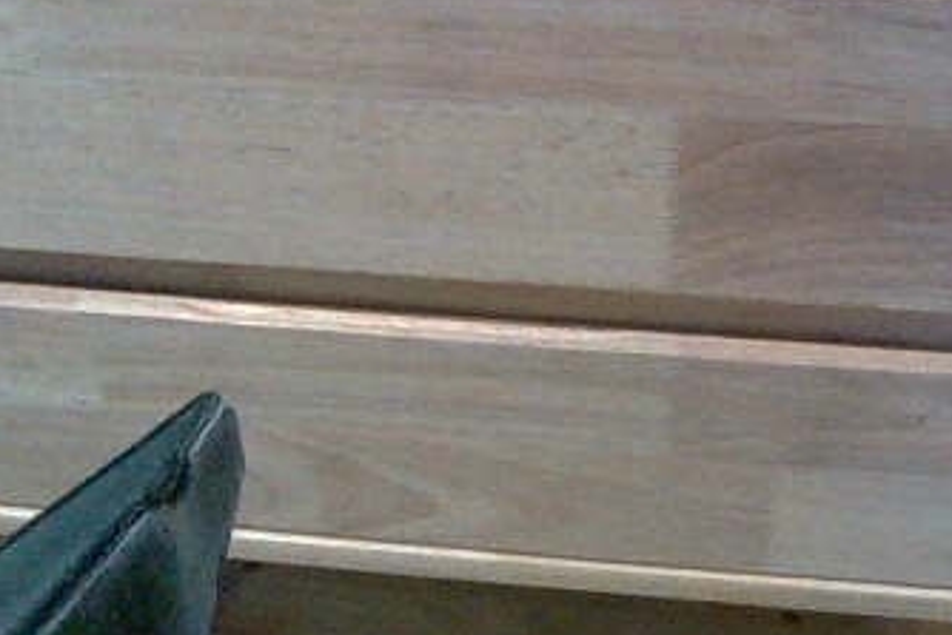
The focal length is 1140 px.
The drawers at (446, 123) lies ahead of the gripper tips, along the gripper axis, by 302 millimetres.
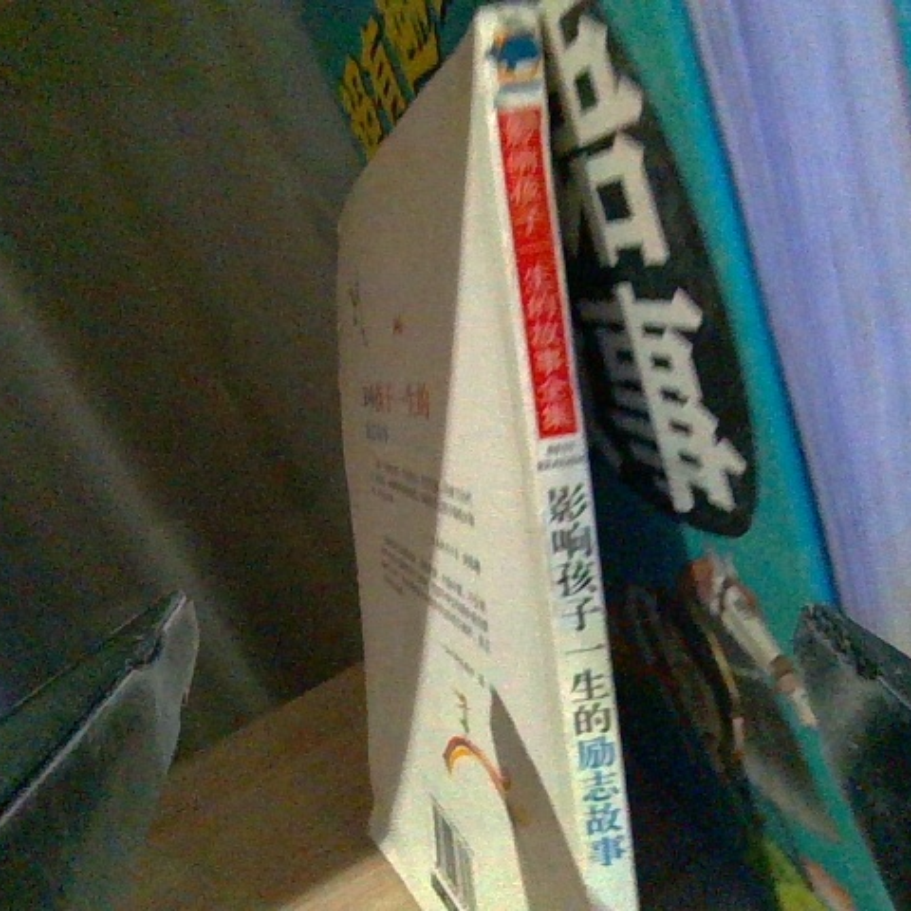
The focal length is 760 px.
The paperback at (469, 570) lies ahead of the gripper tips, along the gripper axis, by 42 millimetres.
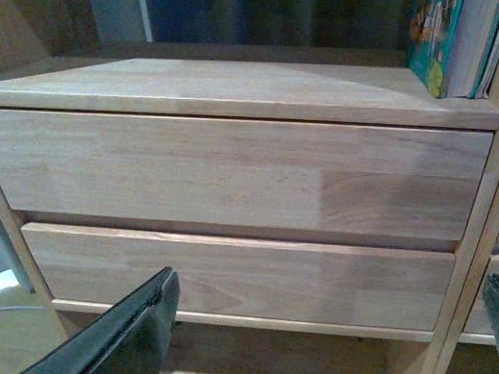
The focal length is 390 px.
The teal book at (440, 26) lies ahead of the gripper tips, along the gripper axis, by 352 millimetres.
